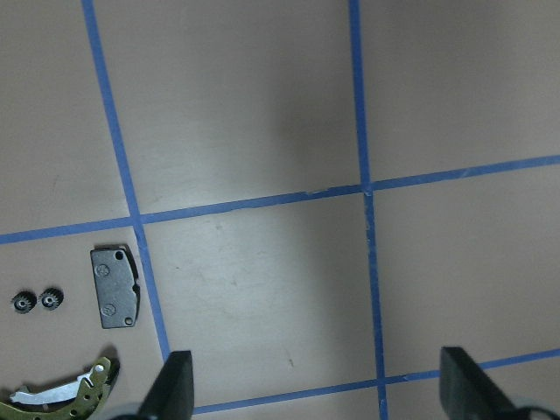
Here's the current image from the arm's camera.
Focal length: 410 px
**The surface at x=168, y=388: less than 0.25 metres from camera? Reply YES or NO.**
YES

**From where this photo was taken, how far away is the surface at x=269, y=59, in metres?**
0.387

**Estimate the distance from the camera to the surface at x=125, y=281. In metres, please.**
0.424

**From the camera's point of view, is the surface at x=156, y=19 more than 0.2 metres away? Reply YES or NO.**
YES

